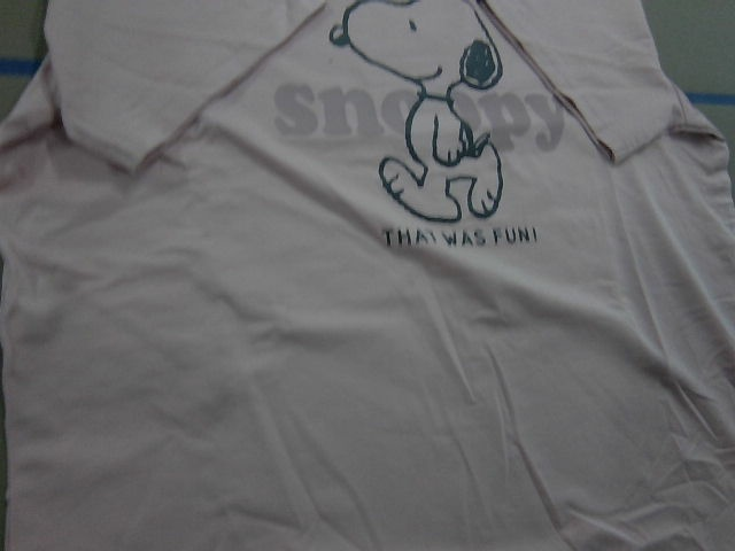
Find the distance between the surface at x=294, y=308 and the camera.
29.1 centimetres
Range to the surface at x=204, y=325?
27.6 centimetres
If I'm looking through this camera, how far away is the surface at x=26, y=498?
23.8 centimetres
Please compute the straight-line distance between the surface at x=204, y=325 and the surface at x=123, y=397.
5.1 centimetres
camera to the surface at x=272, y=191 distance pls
30.2 centimetres
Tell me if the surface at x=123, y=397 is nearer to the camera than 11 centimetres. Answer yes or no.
no
